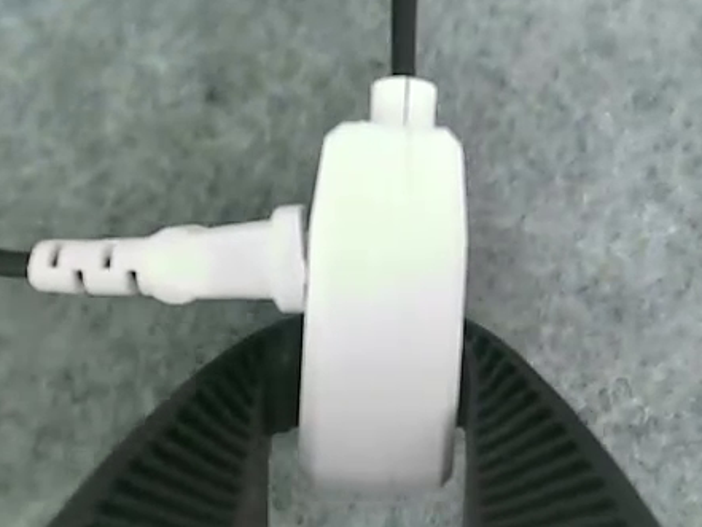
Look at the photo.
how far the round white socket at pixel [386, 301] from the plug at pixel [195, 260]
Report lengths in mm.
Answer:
26 mm
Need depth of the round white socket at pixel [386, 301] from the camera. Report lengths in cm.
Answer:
9.4 cm
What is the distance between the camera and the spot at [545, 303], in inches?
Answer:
4.6 in
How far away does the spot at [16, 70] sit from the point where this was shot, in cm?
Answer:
10.6 cm
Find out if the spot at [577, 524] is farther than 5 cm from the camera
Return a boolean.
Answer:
True
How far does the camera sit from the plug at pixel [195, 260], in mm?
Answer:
96 mm
